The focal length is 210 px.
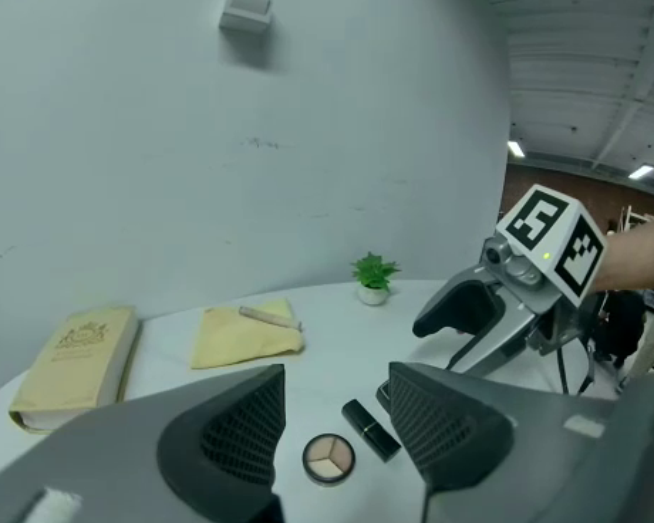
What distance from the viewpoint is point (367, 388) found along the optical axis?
0.254 m

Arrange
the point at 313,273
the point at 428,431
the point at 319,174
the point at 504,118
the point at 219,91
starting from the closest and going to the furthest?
the point at 428,431
the point at 219,91
the point at 319,174
the point at 313,273
the point at 504,118

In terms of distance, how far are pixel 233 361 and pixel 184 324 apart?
152 mm

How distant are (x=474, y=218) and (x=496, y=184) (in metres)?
0.512

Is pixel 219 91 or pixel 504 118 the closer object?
pixel 219 91

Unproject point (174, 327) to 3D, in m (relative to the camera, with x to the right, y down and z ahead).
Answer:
(-0.281, 0.120, 0.341)

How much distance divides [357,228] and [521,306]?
1.581 ft

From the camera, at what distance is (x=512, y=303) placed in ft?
0.488

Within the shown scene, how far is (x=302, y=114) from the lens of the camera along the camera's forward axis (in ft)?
1.333

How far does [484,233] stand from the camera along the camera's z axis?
4.505 ft

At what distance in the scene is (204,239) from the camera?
378 mm

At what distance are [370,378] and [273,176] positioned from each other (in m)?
0.405

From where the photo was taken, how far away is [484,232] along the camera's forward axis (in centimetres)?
136.1

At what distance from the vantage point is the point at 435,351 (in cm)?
31.4

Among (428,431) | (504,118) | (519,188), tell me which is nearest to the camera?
(428,431)

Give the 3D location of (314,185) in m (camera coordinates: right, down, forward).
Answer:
(-0.029, -0.176, 0.480)

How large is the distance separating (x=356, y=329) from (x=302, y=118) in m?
0.443

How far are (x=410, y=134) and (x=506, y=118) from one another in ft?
4.679

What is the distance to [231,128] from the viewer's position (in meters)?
0.342

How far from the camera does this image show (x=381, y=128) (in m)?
0.537

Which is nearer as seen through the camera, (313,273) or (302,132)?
(302,132)

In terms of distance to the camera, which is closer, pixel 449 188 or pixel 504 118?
pixel 449 188

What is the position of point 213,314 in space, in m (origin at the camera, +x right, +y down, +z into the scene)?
(-0.212, 0.099, 0.374)
